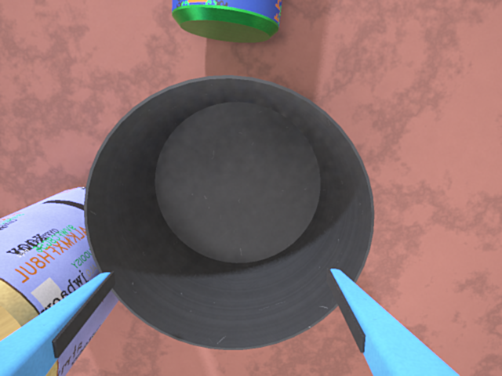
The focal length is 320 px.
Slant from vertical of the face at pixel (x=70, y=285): 0 deg
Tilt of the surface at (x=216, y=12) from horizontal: 45 deg
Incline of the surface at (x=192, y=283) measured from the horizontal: 84 deg
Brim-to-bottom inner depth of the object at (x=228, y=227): 7.0 centimeters
